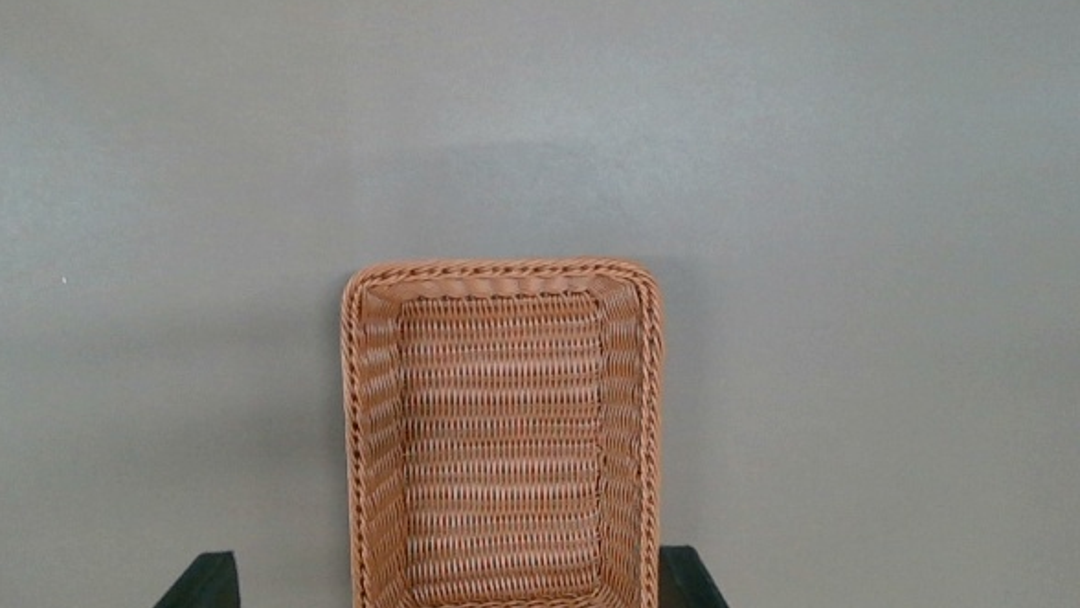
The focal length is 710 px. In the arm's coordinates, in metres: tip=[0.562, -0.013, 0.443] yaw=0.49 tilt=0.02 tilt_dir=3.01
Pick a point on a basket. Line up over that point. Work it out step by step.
Basket: at (502, 377)
Spot straight below the gripper: (487, 320)
Offset right in the picture ~ 0.011 m
Offset up in the picture ~ -0.049 m
Picture right, in the arm's axes = (cos(yaw), sin(yaw)) = (cos(0.49), sin(0.49)) = (0.882, 0.471)
Picture up, in the arm's axes = (-sin(yaw), cos(yaw)) = (-0.471, 0.882)
Move = offset right * picture right + offset up * picture up = 0.011 * (0.882, 0.471) + (-0.049) * (-0.471, 0.882) = (0.033, -0.038) m
Target = tip + move = (0.562, -0.013) + (0.033, -0.038) = (0.595, -0.051) m
Distance to move = sqrt(0.033**2 + (-0.038)**2) = 0.050 m
Lined up before moving (within 0.02 m)? 0.050 >= 0.02, so no
